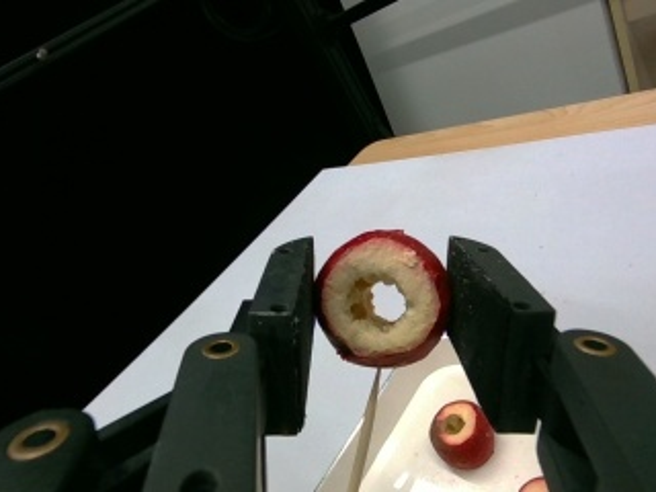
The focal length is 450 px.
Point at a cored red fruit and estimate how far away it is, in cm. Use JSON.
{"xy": [460, 429], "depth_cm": 20.9}
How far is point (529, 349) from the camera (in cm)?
7.1
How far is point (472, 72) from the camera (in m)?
1.461
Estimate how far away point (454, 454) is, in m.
0.196
